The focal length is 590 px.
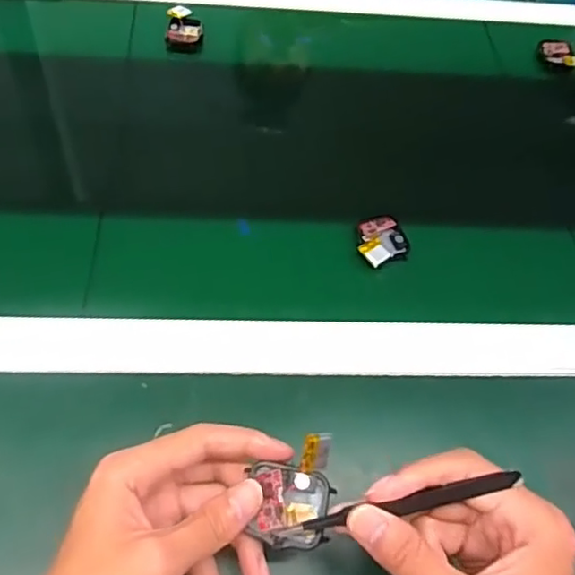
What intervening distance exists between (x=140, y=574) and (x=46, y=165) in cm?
71.0

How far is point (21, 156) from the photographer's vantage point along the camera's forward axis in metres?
0.818

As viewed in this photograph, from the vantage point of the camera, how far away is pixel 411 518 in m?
0.318

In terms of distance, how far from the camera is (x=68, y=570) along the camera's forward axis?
0.277m

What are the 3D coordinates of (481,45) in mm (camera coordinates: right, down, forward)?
(226, -288, 671)

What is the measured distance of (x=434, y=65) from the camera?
72.5 cm

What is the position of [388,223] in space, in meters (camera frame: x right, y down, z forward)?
(0.083, -0.057, 0.492)

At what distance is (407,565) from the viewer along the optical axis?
284mm

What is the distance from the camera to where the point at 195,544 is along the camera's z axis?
295 millimetres

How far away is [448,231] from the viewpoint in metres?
0.557

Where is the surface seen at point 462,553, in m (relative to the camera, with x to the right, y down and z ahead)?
(0.086, 0.130, 0.315)

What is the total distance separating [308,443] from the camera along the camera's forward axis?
0.320m

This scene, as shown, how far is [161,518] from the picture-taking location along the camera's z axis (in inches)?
12.89
